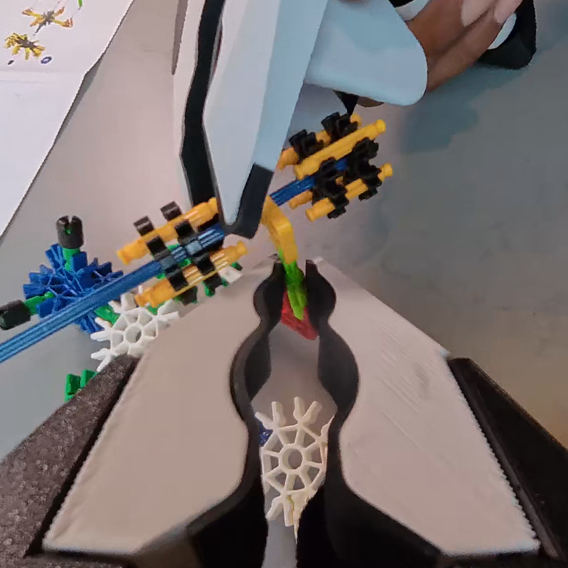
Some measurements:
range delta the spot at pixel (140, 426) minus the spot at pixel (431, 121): -14.1 centimeters
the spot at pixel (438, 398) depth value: 8.5 centimeters
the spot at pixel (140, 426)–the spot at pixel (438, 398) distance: 5.1 centimeters
